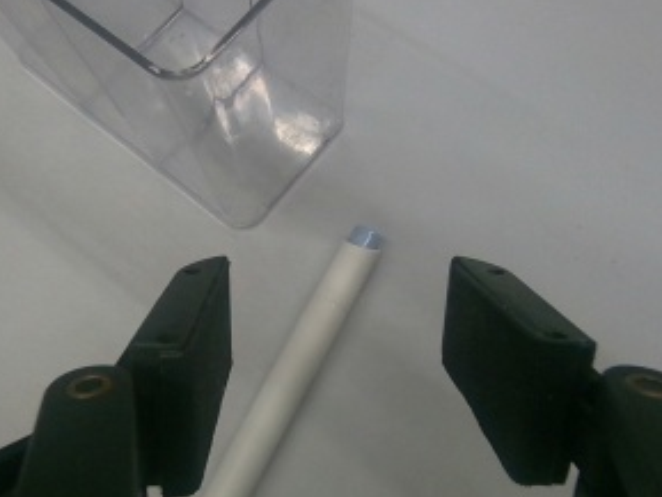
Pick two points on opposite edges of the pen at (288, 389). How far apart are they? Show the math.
Real span ≈ 1.3 cm
Edges: (267, 378), (303, 397)
Apparent span = √((303 − 267)² + (397 − 378)²) = 41 px
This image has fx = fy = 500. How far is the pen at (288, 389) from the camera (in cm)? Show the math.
Depth = focal length × real span / apparent span = 500 × 1.3 / 41 = 15.9 cm
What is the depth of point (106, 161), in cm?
18.7
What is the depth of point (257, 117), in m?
0.125
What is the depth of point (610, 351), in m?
0.158
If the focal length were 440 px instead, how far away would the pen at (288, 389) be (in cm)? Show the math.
Depth = focal length × real span / apparent span = 440 × 1.3 / 41 = 14.0 cm
